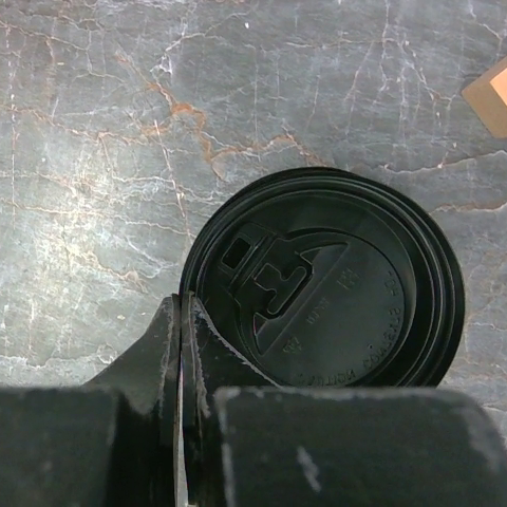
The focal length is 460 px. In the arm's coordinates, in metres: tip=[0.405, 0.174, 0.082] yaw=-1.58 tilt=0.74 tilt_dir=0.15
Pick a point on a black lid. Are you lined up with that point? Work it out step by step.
Black lid: at (321, 274)
Where the gripper would land if lowered straight down: (204, 265)
Error right in the image ≈ 0.047 m
Error up in the image ≈ 0.008 m
Image right, in the arm's axes = (cos(yaw), sin(yaw)) = (cos(-1.58), sin(-1.58)) = (-0.009, -1.000)
Image up, in the arm's axes = (-sin(yaw), cos(yaw)) = (1.000, -0.009)
Move = error right × image right + error up × image up = 0.047 × (-0.009, -1.000) + 0.008 × (1.000, -0.009) = (0.008, -0.047) m
New position = tip + move = (0.405, 0.174) + (0.008, -0.047) = (0.413, 0.127) m
Length of the move = √(0.008² + (-0.047)²) = 0.048 m
Lined up (within 0.02 m)? 0.048 ≥ 0.02, so no
